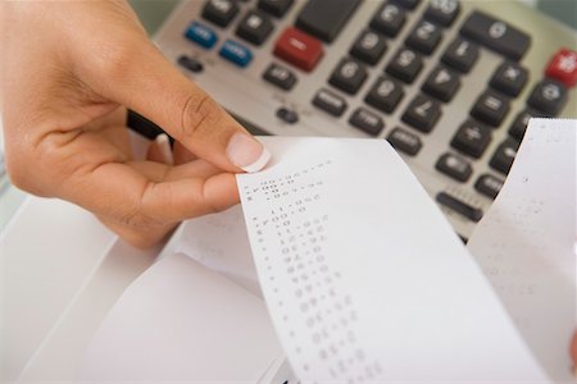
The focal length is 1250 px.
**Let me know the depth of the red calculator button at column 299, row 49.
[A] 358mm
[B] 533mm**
[B]

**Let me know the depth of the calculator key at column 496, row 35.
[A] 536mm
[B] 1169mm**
[A]

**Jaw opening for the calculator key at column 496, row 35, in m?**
0.013m.

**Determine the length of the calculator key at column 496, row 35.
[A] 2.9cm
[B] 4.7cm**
[A]

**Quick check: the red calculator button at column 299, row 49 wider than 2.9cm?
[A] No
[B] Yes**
[A]

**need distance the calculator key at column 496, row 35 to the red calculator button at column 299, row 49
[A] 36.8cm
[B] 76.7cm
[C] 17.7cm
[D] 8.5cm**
[D]

